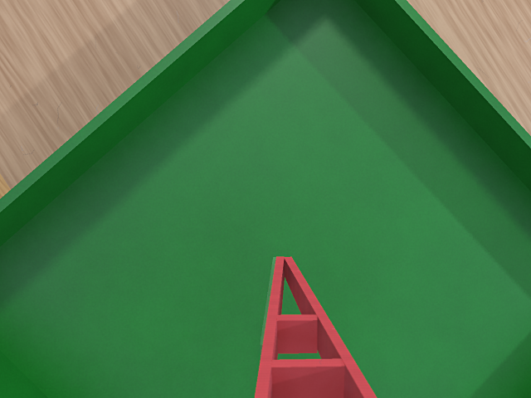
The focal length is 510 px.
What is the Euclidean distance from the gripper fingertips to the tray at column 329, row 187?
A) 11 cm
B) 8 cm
A
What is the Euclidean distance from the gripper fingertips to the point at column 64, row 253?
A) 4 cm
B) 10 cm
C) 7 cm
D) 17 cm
B
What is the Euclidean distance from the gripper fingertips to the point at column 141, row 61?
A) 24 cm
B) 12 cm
B
